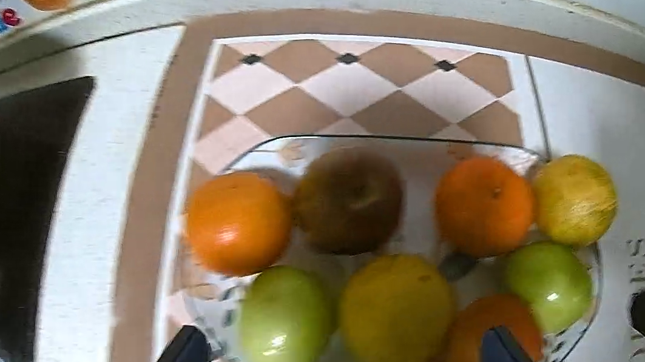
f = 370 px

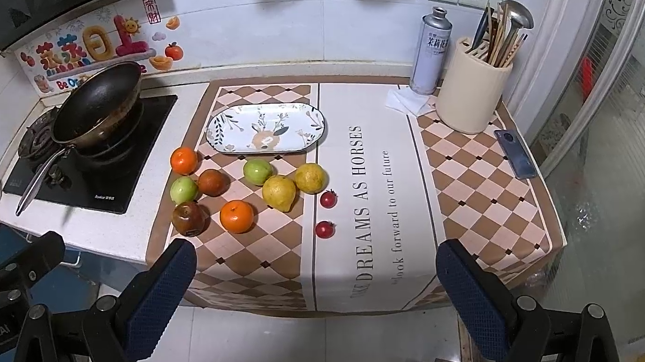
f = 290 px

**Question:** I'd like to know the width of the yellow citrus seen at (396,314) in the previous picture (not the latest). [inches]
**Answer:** Approx. 2.4 in.

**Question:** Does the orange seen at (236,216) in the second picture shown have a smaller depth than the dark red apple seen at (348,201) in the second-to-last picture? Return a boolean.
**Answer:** False

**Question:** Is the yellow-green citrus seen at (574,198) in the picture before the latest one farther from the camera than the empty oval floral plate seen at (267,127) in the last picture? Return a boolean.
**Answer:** False

